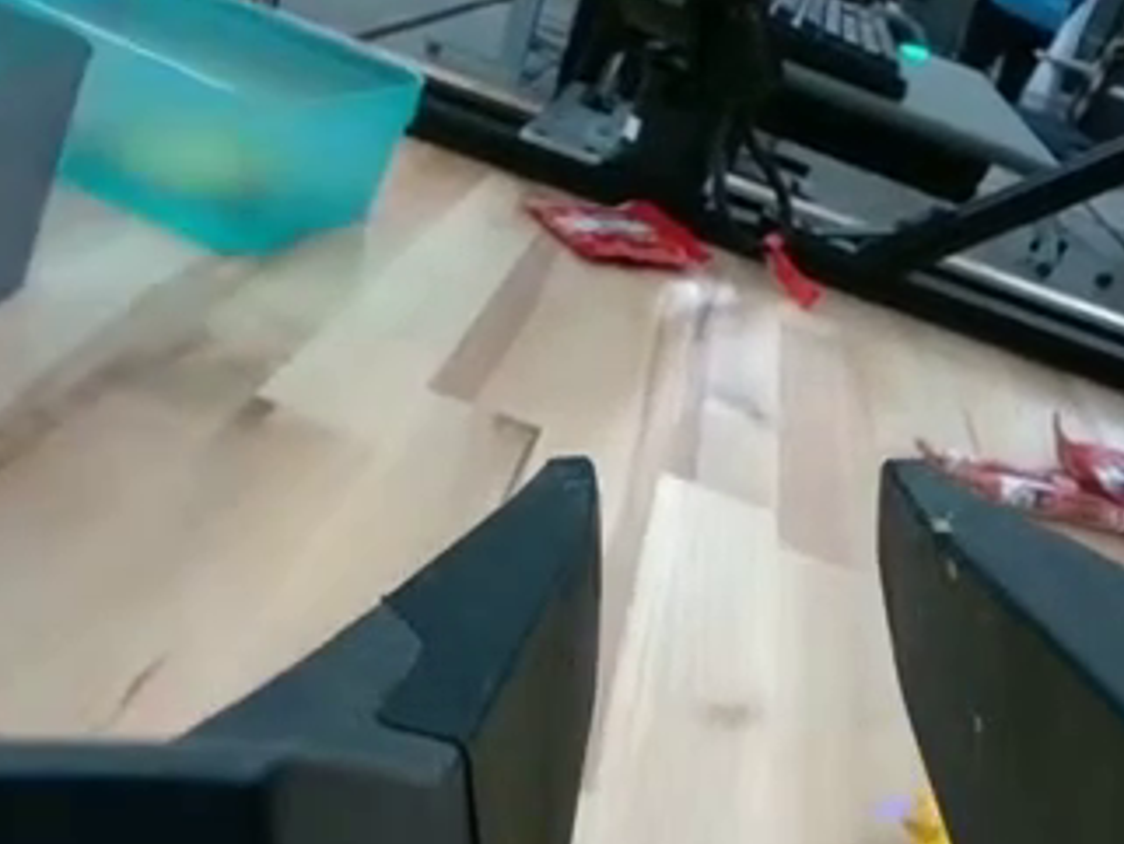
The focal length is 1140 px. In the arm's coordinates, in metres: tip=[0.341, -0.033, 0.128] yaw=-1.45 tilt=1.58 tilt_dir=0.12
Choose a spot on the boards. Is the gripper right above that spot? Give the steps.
Boards: at (737, 586)
Going straight down, the gripper lands: below the image
Offset right in the image: about 0.066 m
Offset up in the image: about 0.203 m
Image right, in the arm's axes = (cos(yaw), sin(yaw)) = (cos(-1.45), sin(-1.45)) = (0.121, -0.993)
Image up, in the arm's axes = (-sin(yaw), cos(yaw)) = (0.993, 0.121)
Move = offset right * image right + offset up * image up = 0.066 * (0.121, -0.993) + 0.203 * (0.993, 0.121) = (0.210, -0.041) m
Goal = tip + move = (0.341, -0.033) + (0.210, -0.041) = (0.551, -0.074) m
Length of the move = sqrt(0.210^2 + (-0.041)^2) = 0.214 m
Lined up (within 0.02 m)? 0.214 >= 0.02, so no
